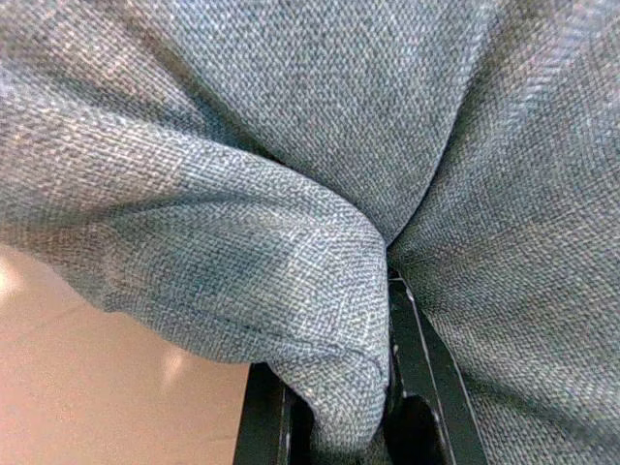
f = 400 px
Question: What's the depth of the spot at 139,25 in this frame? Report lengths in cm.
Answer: 5.4 centimetres.

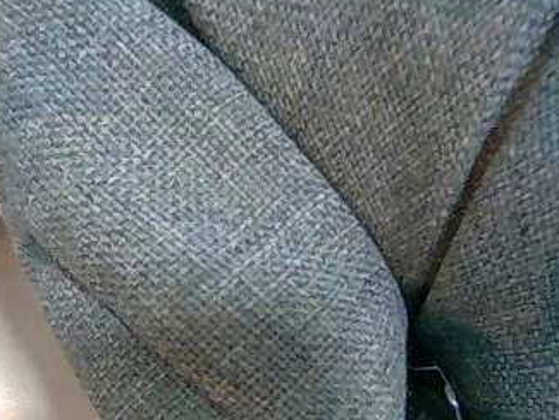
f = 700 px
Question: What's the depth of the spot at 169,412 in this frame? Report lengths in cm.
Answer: 6.3 centimetres.

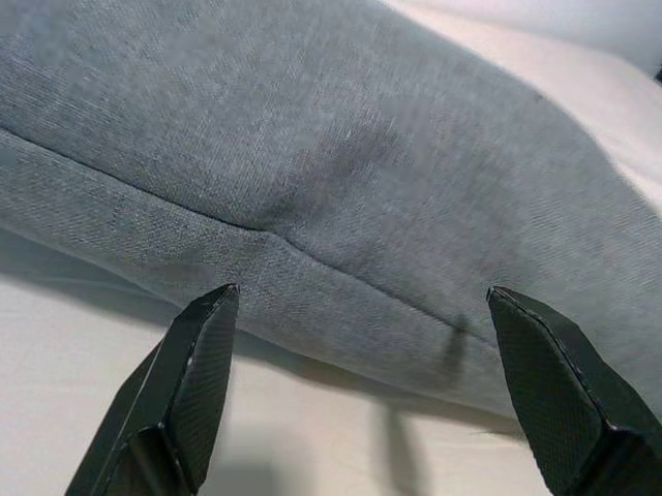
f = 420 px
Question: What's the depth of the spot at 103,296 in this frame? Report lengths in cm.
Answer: 17.9 centimetres.

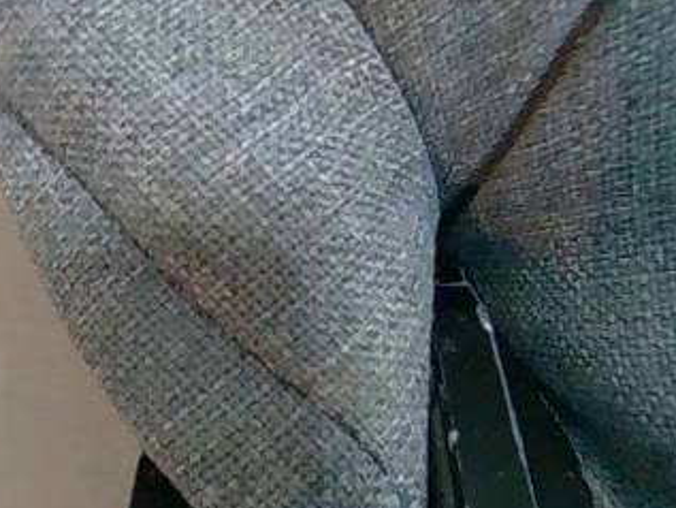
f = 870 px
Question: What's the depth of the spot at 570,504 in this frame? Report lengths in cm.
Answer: 7.0 centimetres.

